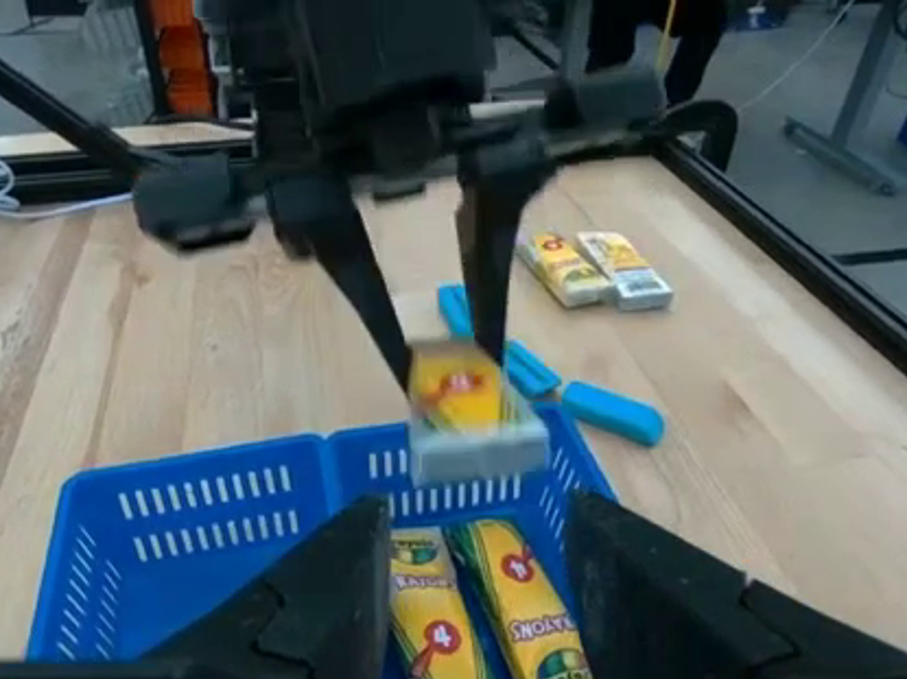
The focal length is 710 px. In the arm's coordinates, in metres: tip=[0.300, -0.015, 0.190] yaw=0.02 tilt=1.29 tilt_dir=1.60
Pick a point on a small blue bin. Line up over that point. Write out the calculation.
Small blue bin: pixel (173, 525)
Going straight down, the gripper lands: below the image
Offset right in the image ~ -0.122 m
Offset up in the image ~ 0.149 m
Image right, in the arm's axes = (cos(yaw), sin(yaw)) = (cos(0.02), sin(0.02)) = (1.000, 0.020)
Image up, in the arm's axes = (-sin(yaw), cos(yaw)) = (-0.020, 1.000)
Move = offset right * image right + offset up * image up = -0.122 * (1.000, 0.020) + 0.149 * (-0.020, 1.000) = (-0.125, 0.147) m
Target = tip + move = (0.300, -0.015) + (-0.125, 0.147) = (0.175, 0.132) m
Distance to move = sqrt((-0.125)**2 + 0.147**2) = 0.193 m
Lined up before the move (within 0.02 m)? 0.193 >= 0.02, so no
